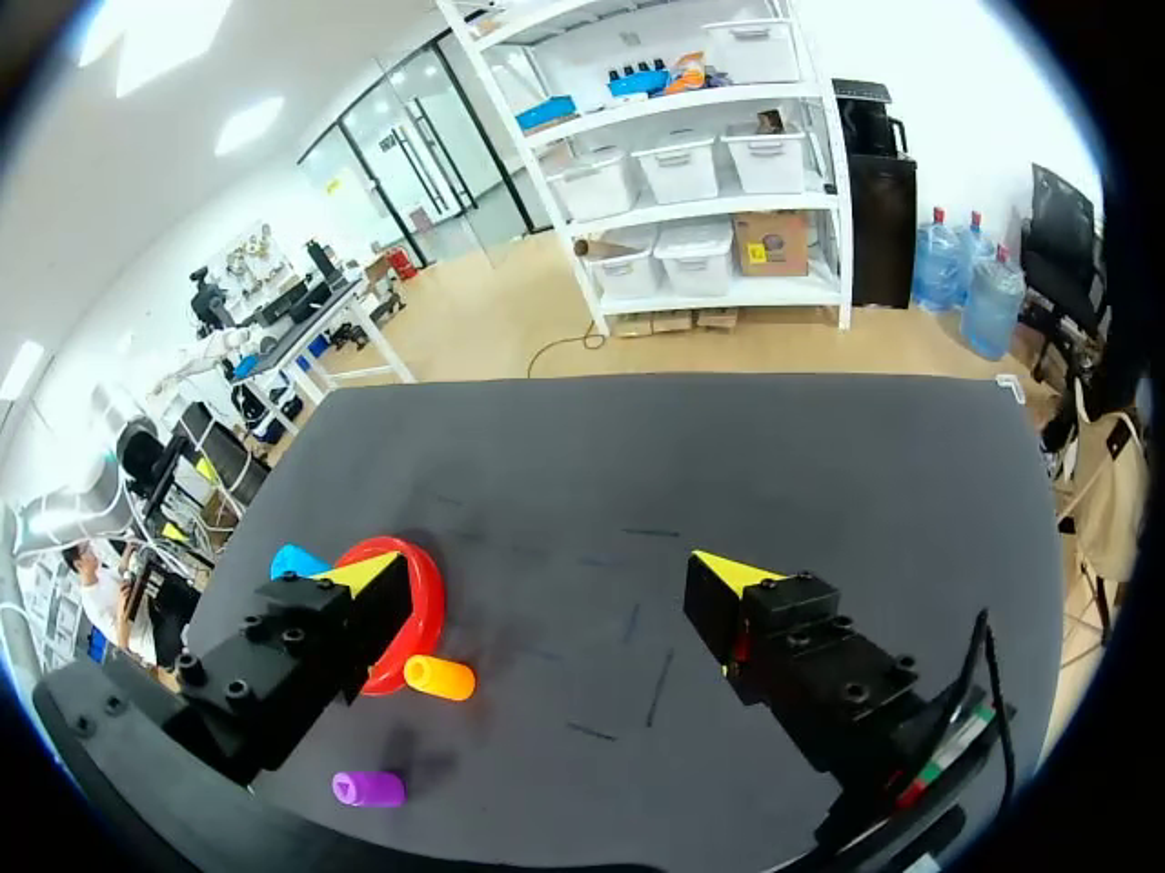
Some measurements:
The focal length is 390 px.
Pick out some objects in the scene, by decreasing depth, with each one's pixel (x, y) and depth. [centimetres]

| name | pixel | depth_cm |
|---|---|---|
| white storage bin | [636, 275] | 144.1 |
| white storage bin | [696, 257] | 124.4 |
| cardboard box | [772, 242] | 118.2 |
| white storage bin | [597, 184] | 115.8 |
| white metal shelf | [820, 286] | 114.9 |
| white metal shelf | [730, 199] | 102.2 |
| white storage bin | [679, 168] | 102.1 |
| blue plastic object | [557, 106] | 101.5 |
| white storage bin | [765, 162] | 87.4 |
| red plate | [421, 632] | 27.6 |
| blue plastic object | [290, 557] | 24.4 |
| orange plastic cylinder | [426, 673] | 21.4 |

